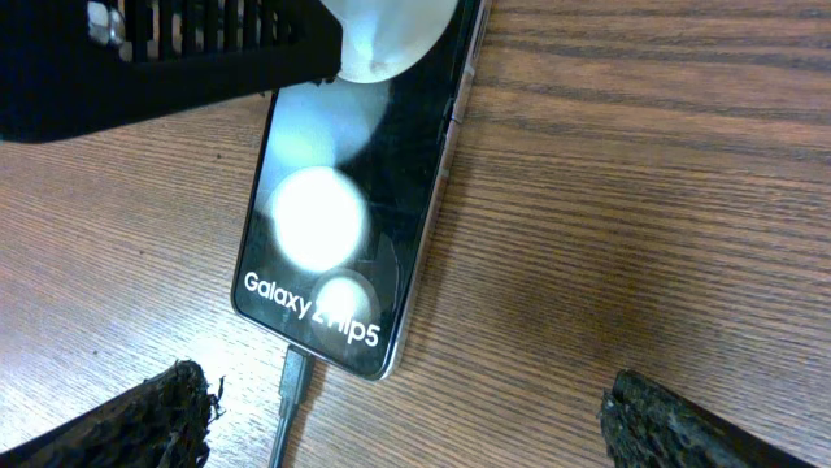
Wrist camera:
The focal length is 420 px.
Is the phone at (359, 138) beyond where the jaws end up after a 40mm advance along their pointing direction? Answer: yes
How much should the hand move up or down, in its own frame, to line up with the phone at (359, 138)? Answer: up 43mm
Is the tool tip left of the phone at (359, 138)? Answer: no
